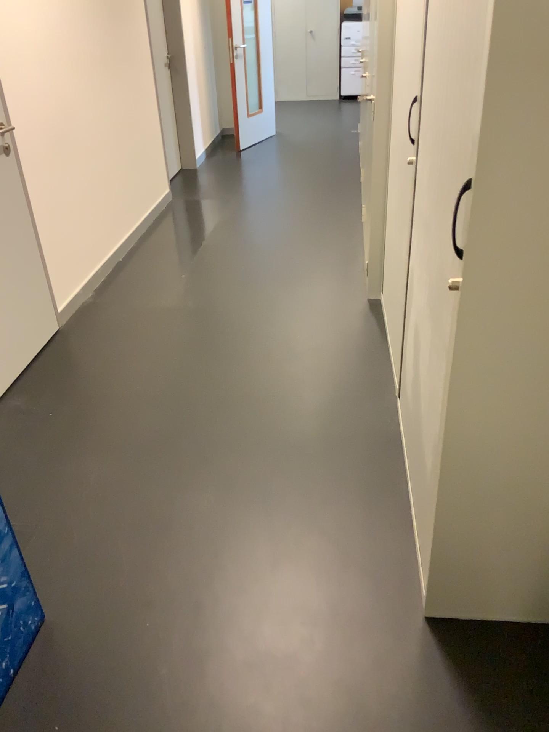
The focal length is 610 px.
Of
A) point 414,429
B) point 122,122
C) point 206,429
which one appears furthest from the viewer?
point 122,122

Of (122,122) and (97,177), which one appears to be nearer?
(97,177)

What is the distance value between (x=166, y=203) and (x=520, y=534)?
4164mm

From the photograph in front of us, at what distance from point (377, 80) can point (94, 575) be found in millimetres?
2431

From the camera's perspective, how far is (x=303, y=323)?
3.13 m

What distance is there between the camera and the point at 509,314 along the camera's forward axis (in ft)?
3.83

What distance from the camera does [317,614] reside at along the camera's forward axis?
1.65 meters

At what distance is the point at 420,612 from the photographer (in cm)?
165

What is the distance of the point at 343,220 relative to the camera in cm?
457

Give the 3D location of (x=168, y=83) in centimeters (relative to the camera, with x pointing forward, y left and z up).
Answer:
(497, 86, 226)

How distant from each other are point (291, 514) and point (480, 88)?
4.61ft

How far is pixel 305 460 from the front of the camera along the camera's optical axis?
7.25 feet

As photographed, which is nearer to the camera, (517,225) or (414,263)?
(517,225)

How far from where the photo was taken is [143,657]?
1.56 metres

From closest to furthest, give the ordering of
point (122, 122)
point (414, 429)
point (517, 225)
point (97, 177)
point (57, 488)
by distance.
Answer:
point (517, 225) < point (414, 429) < point (57, 488) < point (97, 177) < point (122, 122)

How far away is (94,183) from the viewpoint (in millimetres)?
3605

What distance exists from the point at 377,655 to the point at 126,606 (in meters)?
0.70

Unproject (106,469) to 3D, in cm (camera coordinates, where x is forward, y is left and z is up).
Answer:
(221, 61, -40)

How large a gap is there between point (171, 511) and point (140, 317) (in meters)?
1.51

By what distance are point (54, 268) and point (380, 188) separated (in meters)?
1.68

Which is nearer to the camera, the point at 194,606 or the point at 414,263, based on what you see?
the point at 194,606

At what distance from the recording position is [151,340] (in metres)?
3.05

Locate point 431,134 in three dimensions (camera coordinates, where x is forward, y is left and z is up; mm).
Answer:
(1650, -431, 609)
